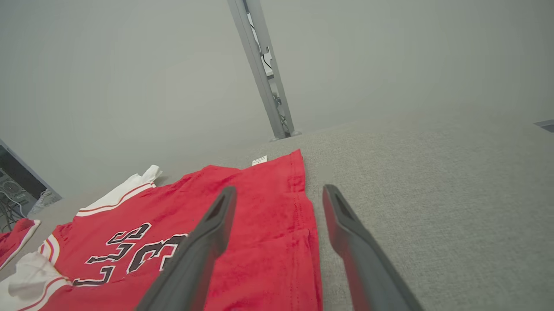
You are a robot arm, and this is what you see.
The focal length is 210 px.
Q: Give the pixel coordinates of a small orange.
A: can't see any small orange
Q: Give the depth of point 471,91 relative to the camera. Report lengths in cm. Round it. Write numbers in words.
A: fifty-seven centimetres
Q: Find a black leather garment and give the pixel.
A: not in frame
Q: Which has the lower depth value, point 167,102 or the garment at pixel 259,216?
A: the garment at pixel 259,216
